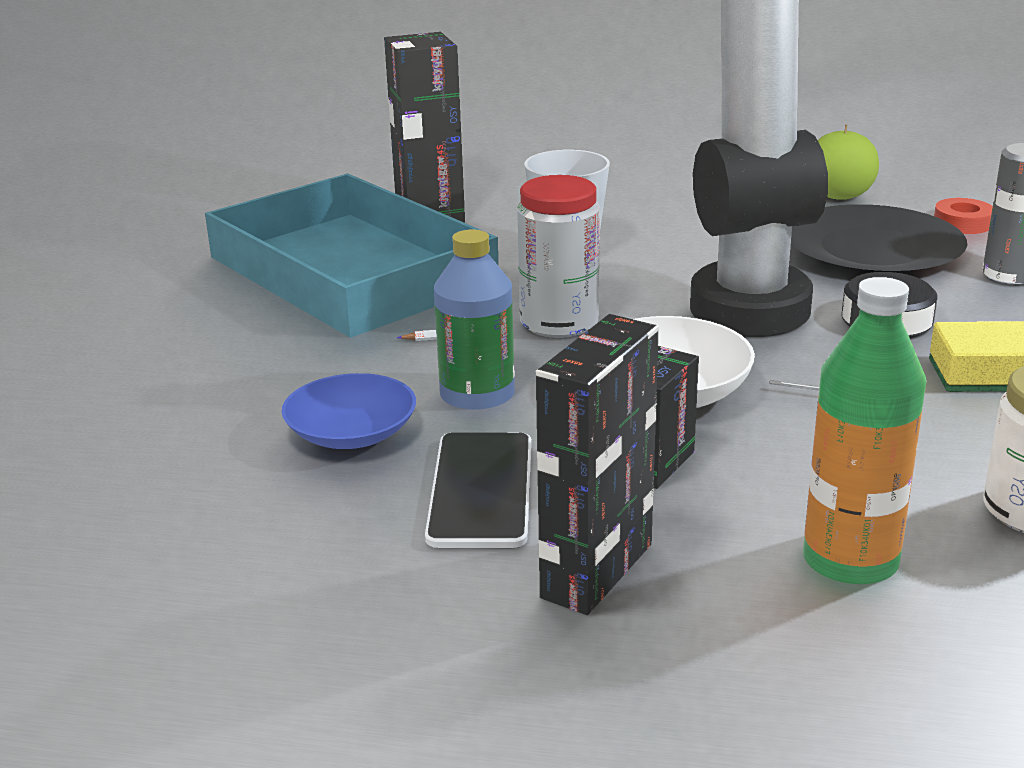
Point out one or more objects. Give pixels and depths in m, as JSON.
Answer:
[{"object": "phone", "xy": [480, 491], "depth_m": 0.972}, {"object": "bottle", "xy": [474, 326], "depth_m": 1.063}]

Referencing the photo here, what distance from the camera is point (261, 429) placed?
3.540ft

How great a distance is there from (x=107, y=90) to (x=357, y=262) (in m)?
0.86

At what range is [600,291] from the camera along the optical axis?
1.31 metres

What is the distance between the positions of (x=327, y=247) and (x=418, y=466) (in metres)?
0.47

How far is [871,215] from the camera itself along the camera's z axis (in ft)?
4.74

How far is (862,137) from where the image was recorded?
1.49m

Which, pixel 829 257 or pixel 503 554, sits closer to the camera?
pixel 503 554

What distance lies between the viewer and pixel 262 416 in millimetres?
1098

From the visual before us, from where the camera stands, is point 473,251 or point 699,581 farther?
point 473,251

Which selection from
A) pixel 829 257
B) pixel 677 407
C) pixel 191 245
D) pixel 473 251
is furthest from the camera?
pixel 191 245

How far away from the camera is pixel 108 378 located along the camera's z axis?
1167mm

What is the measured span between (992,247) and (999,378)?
243 millimetres

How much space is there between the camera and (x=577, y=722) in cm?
76.5

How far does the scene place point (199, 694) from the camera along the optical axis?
2.605 ft

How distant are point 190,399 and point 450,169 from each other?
45.4 cm

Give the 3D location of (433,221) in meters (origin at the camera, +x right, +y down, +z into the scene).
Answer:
(-0.084, -0.174, 1.380)

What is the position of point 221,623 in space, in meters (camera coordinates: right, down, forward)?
(-0.193, 0.159, 0.854)
